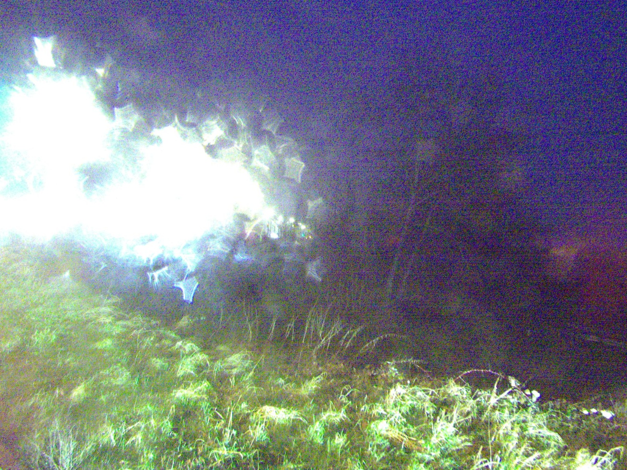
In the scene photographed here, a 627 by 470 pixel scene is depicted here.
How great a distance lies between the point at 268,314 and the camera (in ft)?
77.6

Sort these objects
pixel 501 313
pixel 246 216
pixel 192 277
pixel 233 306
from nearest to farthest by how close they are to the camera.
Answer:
1. pixel 233 306
2. pixel 192 277
3. pixel 246 216
4. pixel 501 313

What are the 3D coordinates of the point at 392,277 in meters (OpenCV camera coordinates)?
(5.29, 2.78, 26.08)

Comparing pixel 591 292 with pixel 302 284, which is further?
pixel 591 292

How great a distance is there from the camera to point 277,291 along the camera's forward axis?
31775 mm

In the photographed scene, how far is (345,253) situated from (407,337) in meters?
7.19

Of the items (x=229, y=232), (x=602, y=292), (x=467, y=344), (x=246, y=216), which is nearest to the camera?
(x=467, y=344)

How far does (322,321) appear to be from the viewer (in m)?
23.0

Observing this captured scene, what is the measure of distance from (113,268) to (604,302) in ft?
214

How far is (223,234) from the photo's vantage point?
29.9 metres

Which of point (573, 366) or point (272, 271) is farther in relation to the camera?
point (272, 271)

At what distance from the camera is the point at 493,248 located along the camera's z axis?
31511mm

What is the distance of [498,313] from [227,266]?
3011 centimetres

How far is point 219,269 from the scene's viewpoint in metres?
30.8

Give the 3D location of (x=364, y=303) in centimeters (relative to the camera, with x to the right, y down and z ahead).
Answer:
(337, 443, 2584)

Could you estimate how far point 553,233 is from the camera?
33.7m

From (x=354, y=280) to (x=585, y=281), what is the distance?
215 ft

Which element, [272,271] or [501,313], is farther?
[501,313]

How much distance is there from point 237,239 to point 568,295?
63831 mm

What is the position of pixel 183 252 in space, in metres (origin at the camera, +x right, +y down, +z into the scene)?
(-10.44, 1.39, 30.60)

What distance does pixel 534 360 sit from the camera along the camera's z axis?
21.5 m

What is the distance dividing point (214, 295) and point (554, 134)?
79.7 ft

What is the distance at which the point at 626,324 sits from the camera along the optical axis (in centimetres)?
4605
